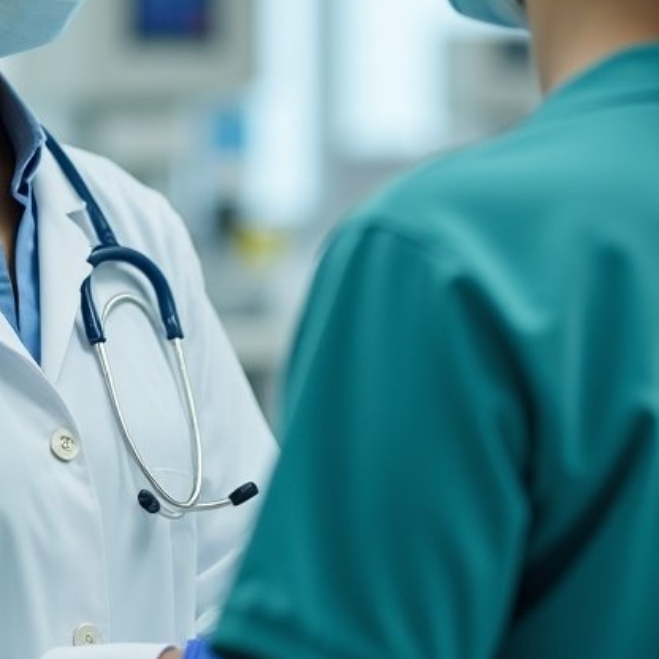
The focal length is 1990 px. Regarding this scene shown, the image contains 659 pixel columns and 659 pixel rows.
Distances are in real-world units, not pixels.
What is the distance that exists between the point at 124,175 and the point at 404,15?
584 centimetres

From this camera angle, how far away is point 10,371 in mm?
1301

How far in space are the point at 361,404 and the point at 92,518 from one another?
550 mm

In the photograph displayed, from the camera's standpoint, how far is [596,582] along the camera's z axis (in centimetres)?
81

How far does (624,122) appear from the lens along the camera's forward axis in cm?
84

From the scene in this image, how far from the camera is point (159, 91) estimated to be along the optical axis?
4.93 meters

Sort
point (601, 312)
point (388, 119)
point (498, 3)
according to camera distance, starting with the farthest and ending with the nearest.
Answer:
1. point (388, 119)
2. point (498, 3)
3. point (601, 312)

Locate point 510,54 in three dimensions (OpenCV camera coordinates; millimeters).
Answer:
(552, -838, 6101)

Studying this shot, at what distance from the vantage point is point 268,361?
4.56 meters

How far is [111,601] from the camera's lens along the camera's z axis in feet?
4.35

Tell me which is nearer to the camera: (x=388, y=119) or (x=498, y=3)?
(x=498, y=3)

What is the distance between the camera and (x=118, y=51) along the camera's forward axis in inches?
192

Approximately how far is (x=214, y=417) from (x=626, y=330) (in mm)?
731

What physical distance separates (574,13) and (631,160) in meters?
0.10

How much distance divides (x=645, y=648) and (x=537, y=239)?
170 millimetres

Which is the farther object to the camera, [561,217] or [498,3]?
[498,3]

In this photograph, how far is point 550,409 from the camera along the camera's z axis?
2.57 ft

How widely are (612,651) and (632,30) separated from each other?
27 centimetres

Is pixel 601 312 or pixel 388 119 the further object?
pixel 388 119

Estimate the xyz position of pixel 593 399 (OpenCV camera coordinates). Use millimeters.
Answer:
(102, 27, 795)

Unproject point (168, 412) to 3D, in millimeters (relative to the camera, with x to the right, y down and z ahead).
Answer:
(-114, 59, 1422)

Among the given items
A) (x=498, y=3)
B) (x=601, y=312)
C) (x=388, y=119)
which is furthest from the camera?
(x=388, y=119)

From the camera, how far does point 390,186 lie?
82cm
